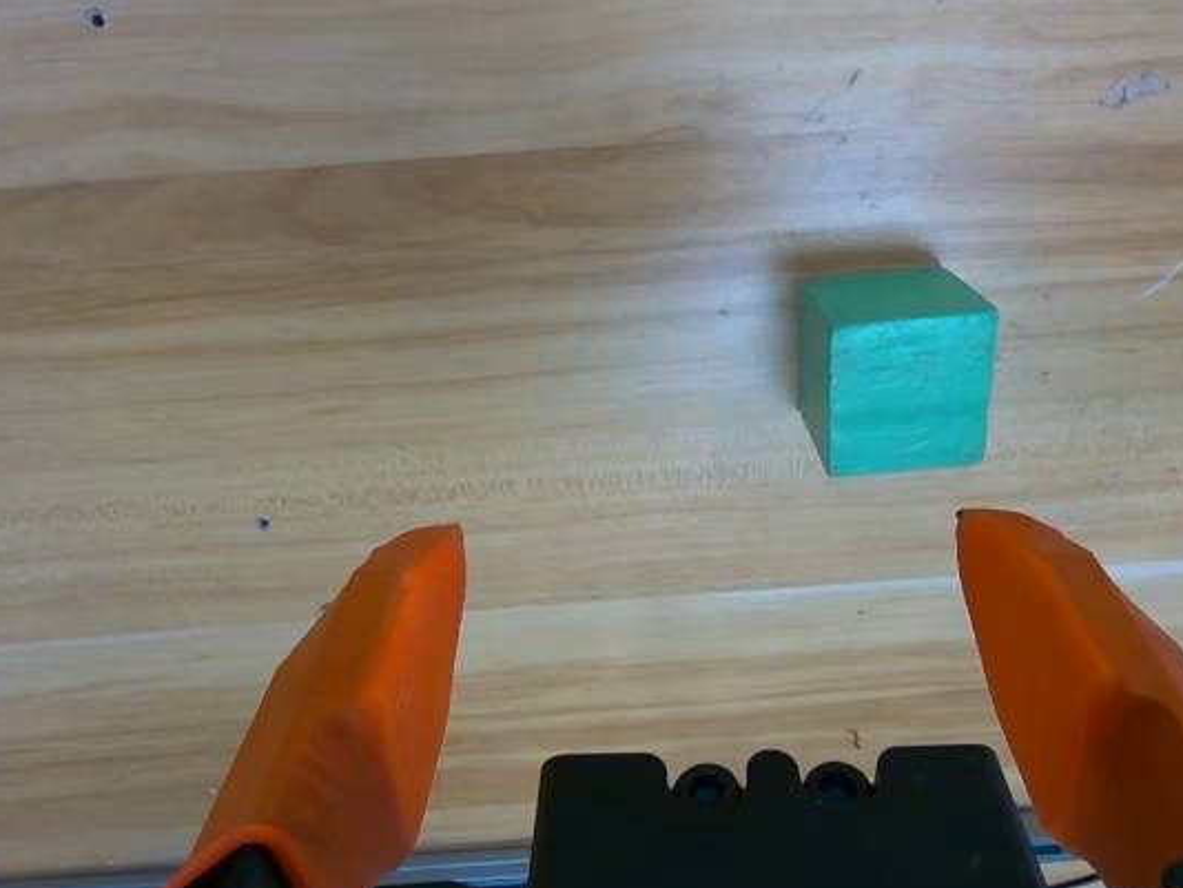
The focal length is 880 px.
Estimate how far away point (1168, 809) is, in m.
0.09
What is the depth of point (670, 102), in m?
0.21
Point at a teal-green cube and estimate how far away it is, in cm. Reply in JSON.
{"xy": [896, 342], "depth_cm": 20.5}
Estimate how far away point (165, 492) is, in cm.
26.1
